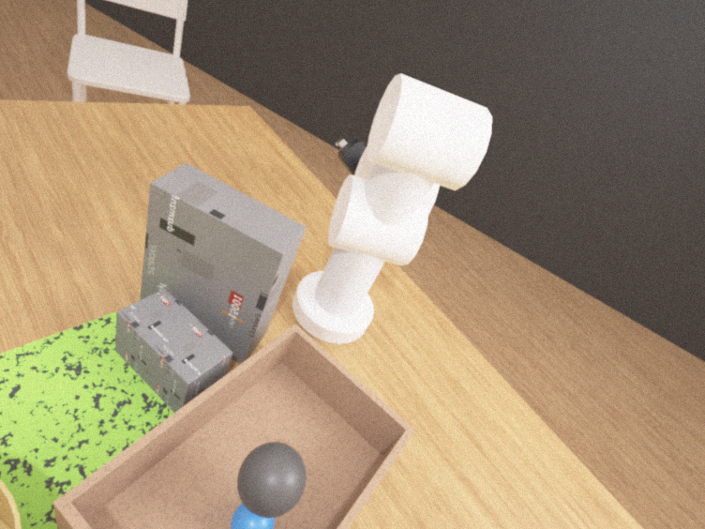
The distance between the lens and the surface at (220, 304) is 542 mm.
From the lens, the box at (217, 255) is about 497 mm away.
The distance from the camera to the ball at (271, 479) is 405 mm.
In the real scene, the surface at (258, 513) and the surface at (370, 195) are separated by 358 mm, point to point.
